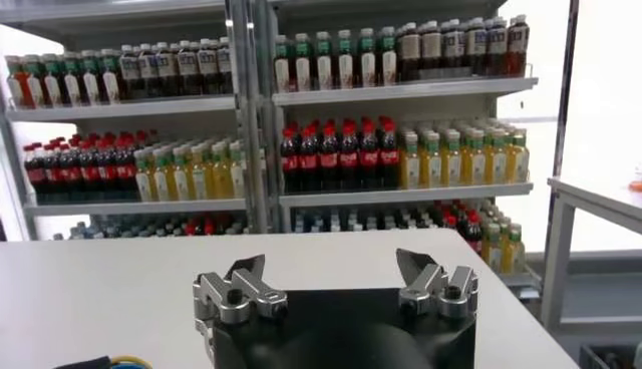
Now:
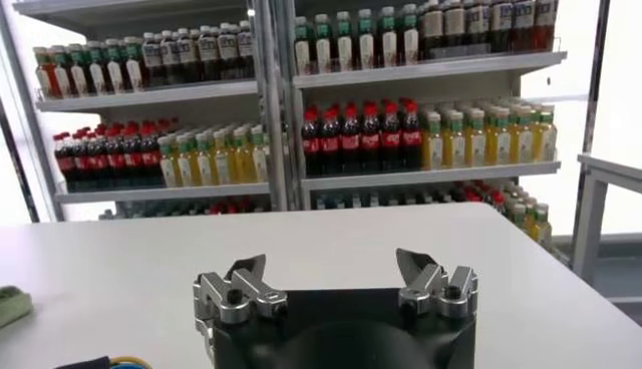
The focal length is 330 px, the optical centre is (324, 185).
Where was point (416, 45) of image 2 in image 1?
[394, 66]
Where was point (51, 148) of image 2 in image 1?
[22, 159]
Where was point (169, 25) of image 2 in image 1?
[148, 38]
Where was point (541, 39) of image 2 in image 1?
[514, 65]
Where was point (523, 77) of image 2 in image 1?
[498, 100]
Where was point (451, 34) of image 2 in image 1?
[428, 57]
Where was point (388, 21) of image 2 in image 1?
[367, 42]
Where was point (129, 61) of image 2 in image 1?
[106, 73]
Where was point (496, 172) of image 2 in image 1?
[471, 193]
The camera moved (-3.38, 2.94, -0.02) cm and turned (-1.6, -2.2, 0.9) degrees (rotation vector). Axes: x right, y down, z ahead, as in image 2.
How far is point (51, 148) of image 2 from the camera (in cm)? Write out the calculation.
In image 1: (22, 159)
Lens distortion: small
With the camera's turn undone = (22, 159) rotated by (1.6, 2.2, -0.9) degrees = (43, 155)
Disparity in x = 43 - 51 = -8 px, too small to triangulate
Estimated depth: about 192.3 cm
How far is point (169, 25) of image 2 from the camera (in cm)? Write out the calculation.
In image 1: (148, 38)
Lens distortion: small
With the camera's turn undone = (148, 38) rotated by (1.6, 2.2, -0.9) degrees = (160, 33)
Disparity in x = 160 - 169 = -9 px, too small to triangulate
Estimated depth: about 138.5 cm
